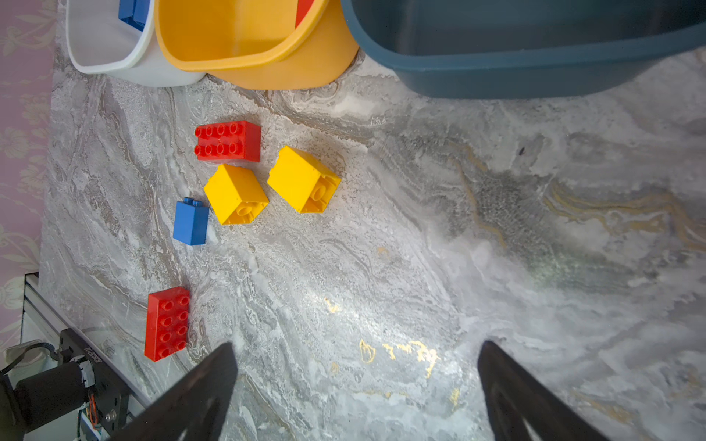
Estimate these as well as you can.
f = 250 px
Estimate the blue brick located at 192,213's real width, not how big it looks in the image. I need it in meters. 0.034 m.
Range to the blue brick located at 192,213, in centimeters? 25.4 cm.
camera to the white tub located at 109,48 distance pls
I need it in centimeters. 28.1 cm.
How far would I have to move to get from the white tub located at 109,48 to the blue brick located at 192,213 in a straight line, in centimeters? 21.1 cm.
